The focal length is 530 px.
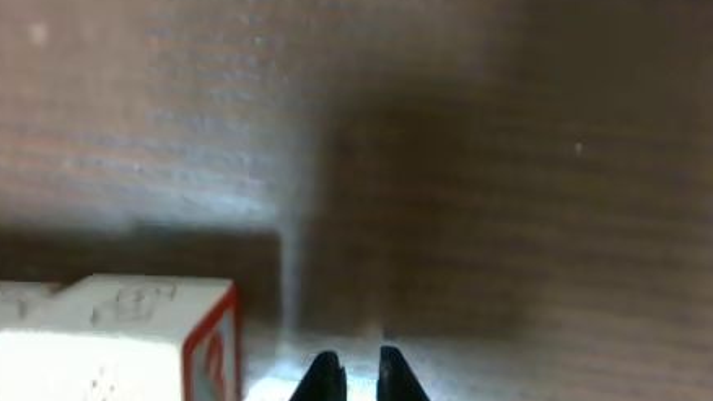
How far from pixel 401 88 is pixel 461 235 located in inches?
1.21

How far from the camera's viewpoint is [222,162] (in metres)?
0.105

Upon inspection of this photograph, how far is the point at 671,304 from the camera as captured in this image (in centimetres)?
10.3

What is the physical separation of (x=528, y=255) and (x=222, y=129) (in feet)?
0.212

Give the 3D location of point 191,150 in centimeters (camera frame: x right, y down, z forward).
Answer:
(-3.3, -1.0, 10.5)

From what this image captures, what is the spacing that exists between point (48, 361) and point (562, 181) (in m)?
0.095

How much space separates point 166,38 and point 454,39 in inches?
2.18

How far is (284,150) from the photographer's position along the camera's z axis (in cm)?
10.3

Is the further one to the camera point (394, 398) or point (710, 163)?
point (710, 163)

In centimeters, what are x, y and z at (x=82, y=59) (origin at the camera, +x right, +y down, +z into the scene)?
(-5.4, -2.8, 10.3)

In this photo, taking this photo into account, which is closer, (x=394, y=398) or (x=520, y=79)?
(x=394, y=398)

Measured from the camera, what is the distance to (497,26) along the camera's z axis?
0.098m

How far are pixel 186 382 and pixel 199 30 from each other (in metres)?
0.064

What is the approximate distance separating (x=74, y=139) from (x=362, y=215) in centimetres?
6.0

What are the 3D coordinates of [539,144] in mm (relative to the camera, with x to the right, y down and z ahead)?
(35, -11, 100)

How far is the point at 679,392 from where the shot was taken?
0.346ft

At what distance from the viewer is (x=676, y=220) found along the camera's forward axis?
0.101 metres

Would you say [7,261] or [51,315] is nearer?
[51,315]

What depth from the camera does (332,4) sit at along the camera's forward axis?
0.099m

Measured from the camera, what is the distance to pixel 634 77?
0.321 ft

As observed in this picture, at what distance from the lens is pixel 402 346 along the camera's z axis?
0.108 metres
